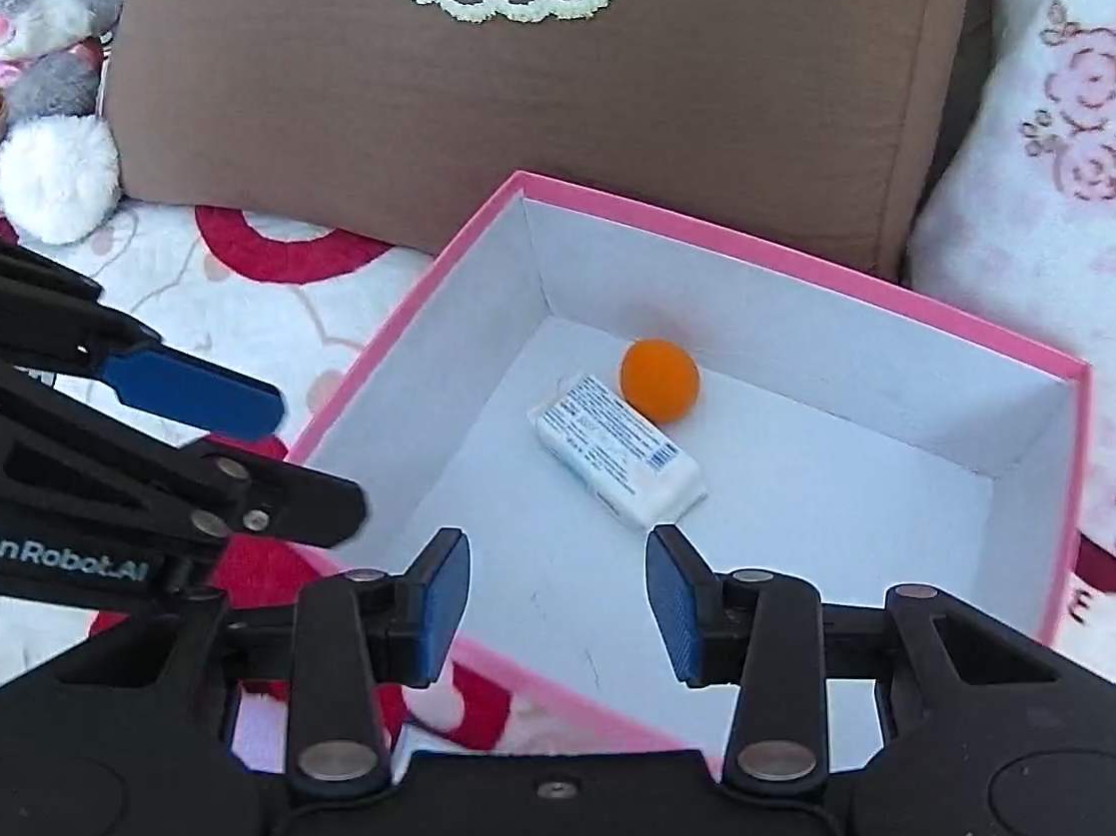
* **the orange egg at x=659, y=378 aperture needed (metres):** 0.043
* **camera depth of the orange egg at x=659, y=378 (metres):** 0.366
* **point-to-point distance the pink box at x=875, y=436–the orange egg at x=659, y=378 (metres):** 0.122
